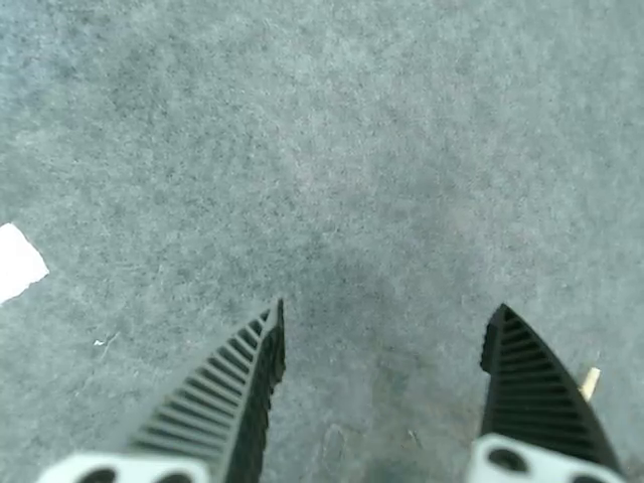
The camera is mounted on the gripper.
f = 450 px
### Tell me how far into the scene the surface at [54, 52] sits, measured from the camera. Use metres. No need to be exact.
0.15 m

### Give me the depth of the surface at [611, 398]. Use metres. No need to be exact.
0.24 m

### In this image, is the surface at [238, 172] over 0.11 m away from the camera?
Yes

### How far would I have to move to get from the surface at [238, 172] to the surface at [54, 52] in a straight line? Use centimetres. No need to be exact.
7 cm

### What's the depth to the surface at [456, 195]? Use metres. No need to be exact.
0.20 m

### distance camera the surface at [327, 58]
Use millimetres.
177 mm

